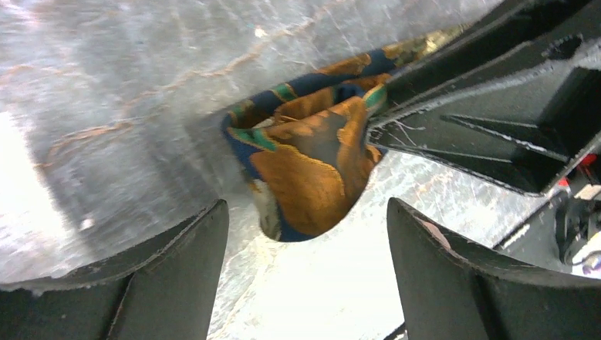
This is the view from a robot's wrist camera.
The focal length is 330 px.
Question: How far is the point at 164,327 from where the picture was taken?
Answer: approximately 0.08 m

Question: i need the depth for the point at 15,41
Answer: approximately 0.11 m

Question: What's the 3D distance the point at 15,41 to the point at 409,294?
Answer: approximately 0.16 m

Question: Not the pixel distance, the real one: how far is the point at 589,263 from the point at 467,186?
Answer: approximately 0.27 m

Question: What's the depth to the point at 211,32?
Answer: approximately 0.14 m

